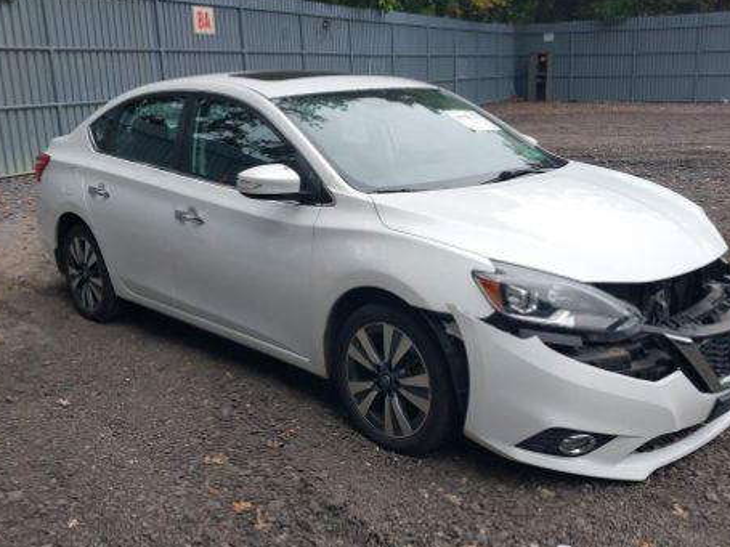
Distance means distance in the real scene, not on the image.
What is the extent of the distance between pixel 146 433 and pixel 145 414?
0.77ft

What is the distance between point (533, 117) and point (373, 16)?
5451 millimetres

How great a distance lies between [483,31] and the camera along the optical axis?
1052 inches

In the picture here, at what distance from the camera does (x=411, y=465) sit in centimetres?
367

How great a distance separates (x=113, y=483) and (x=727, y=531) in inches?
97.1

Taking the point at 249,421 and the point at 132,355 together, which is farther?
the point at 132,355

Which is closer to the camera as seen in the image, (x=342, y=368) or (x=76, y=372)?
(x=342, y=368)

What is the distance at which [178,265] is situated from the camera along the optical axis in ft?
15.6

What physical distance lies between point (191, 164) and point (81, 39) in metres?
8.33

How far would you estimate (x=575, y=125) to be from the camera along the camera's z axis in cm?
2004

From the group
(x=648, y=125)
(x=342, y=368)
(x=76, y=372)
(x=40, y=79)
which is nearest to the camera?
(x=342, y=368)

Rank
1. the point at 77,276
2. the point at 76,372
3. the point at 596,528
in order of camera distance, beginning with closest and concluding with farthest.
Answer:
the point at 596,528 → the point at 76,372 → the point at 77,276

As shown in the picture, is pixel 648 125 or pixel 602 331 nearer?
pixel 602 331

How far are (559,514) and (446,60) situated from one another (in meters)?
22.2

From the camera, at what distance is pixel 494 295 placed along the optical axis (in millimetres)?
3293

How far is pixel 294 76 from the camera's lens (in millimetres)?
5100

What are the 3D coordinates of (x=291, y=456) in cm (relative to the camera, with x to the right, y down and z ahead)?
(-33, 82, 382)

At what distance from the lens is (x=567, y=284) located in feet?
10.7

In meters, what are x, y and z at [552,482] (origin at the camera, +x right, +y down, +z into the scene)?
(0.78, 0.86, 3.52)

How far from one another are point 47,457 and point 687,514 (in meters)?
2.75

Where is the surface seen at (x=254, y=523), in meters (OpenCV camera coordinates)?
(-0.43, 0.97, 3.30)

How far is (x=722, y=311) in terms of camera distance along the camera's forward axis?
11.8 ft

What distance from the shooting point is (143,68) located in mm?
13321
